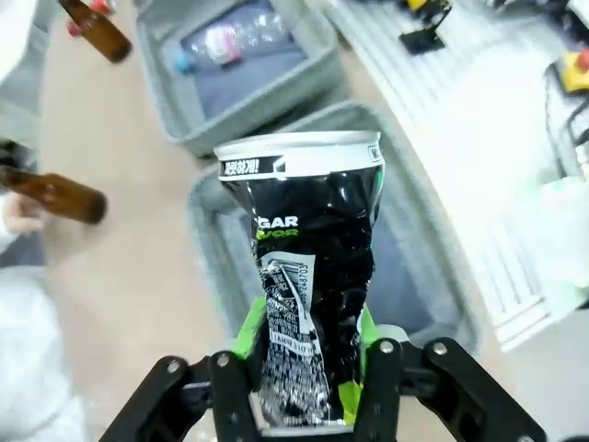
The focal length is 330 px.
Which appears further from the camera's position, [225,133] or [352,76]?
[352,76]

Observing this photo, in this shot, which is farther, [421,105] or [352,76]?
[421,105]

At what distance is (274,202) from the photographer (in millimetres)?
97

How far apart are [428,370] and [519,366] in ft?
1.668

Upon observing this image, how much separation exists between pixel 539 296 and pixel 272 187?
0.539 metres

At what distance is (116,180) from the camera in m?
0.461

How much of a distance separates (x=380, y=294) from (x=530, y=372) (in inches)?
14.20

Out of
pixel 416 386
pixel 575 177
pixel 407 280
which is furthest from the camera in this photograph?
pixel 575 177

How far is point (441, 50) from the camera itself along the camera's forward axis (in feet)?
1.758

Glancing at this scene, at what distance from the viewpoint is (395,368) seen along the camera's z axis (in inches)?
3.65

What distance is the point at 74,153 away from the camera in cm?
49.8

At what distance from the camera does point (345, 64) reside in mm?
417

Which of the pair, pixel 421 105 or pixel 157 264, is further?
pixel 421 105

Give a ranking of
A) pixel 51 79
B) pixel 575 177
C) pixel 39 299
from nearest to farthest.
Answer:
pixel 575 177
pixel 39 299
pixel 51 79

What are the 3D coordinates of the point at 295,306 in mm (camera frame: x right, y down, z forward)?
(0, 26, 108)

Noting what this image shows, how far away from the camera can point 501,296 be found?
449mm

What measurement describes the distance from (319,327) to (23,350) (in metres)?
0.589

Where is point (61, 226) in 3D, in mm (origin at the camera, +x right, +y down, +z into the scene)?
(-397, 2, 472)

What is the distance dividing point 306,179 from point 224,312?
0.247 meters

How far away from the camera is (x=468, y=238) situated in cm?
47.3

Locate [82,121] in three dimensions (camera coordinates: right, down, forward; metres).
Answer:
(-0.391, -0.193, 0.509)

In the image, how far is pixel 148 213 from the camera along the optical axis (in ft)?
1.434

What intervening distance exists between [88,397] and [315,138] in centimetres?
54.5
